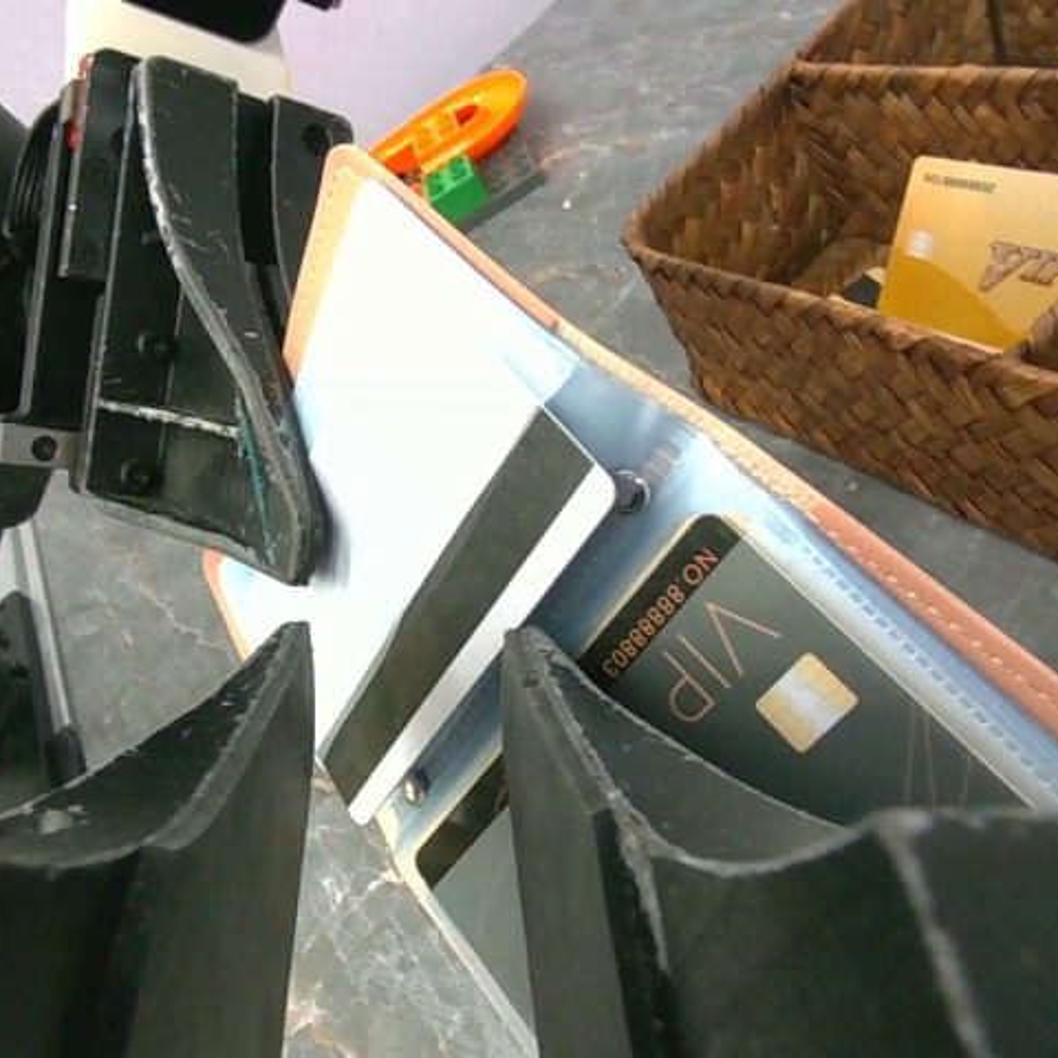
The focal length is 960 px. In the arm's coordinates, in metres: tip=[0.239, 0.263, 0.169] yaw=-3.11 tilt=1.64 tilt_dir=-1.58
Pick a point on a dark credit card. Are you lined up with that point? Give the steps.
Dark credit card: pixel (721, 660)
Where the gripper would land if lowered vertically: (418, 650)
Offset right in the image ≈ 0.045 m
Offset up in the image ≈ -0.018 m
Image right, in the arm's axes = (cos(yaw), sin(yaw)) = (cos(-3.11), sin(-3.11)) = (-1.000, -0.032)
Image up, in the arm's axes = (-sin(yaw), cos(yaw)) = (0.032, -1.000)
Move = offset right × image right + offset up × image up = 0.045 × (-1.000, -0.032) + (-0.018) × (0.032, -1.000) = (-0.046, 0.017) m
Target = tip + move = (0.239, 0.263) + (-0.046, 0.017) = (0.193, 0.280) m
Distance to move = √((-0.046)² + 0.017²) = 0.049 m
Lined up (within 0.02 m)? 0.049 ≥ 0.02, so no
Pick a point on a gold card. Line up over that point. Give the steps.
Gold card: pixel (1001, 232)
Where the gripper would land if lowered vertically: (418, 650)
Offset right in the image ≈ 0.143 m
Offset up in the image ≈ 0.185 m
Image right, in the arm's axes = (cos(yaw), sin(yaw)) = (cos(-3.11), sin(-3.11)) = (-1.000, -0.032)
Image up, in the arm's axes = (-sin(yaw), cos(yaw)) = (0.032, -1.000)
Move = offset right × image right + offset up × image up = 0.143 × (-1.000, -0.032) + 0.185 × (0.032, -1.000) = (-0.137, -0.190) m
Target = tip + move = (0.239, 0.263) + (-0.137, -0.190) = (0.102, 0.073) m
Distance to move = √((-0.137)² + (-0.190)²) = 0.234 m
Already lined up (within 0.02 m)? 0.234 ≥ 0.02, so no
